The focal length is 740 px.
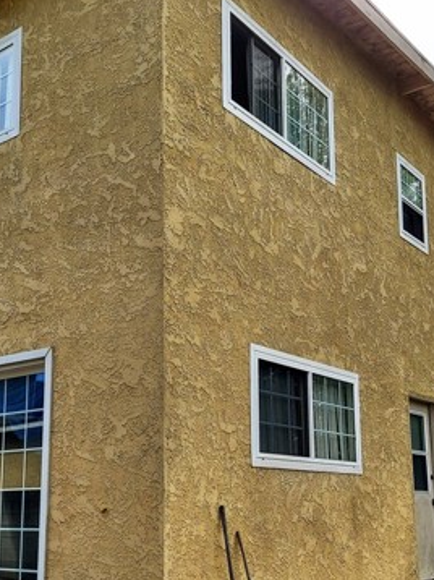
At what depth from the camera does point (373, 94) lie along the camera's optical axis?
29.9 feet

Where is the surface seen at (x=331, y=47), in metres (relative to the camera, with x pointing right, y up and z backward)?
(1.22, 2.58, -8.35)

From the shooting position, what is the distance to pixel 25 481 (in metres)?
5.95

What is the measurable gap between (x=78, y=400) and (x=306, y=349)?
233 centimetres

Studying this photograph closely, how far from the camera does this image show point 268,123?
7114 mm

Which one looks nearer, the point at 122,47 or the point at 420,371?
the point at 122,47

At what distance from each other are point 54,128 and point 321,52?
3180mm

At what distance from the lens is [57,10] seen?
678 centimetres

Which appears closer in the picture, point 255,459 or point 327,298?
point 255,459

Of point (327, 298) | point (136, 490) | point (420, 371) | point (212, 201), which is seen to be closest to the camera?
point (136, 490)

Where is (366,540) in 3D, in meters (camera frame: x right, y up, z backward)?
(1.50, -2.50, -7.19)

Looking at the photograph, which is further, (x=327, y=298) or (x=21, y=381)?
(x=327, y=298)

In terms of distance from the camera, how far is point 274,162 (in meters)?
6.97

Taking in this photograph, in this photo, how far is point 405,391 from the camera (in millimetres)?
8619

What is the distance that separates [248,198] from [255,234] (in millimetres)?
309

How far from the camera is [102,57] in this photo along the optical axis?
247 inches

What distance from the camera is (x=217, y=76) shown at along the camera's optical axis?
6452 mm

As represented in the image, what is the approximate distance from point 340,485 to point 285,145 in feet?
10.8

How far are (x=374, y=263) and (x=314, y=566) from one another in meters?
3.60

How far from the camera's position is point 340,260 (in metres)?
7.78

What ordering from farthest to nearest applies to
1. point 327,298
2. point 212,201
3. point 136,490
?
point 327,298 → point 212,201 → point 136,490

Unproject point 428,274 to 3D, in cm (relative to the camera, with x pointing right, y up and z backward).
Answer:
(277, 19, -986)

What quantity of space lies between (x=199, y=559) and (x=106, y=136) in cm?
336
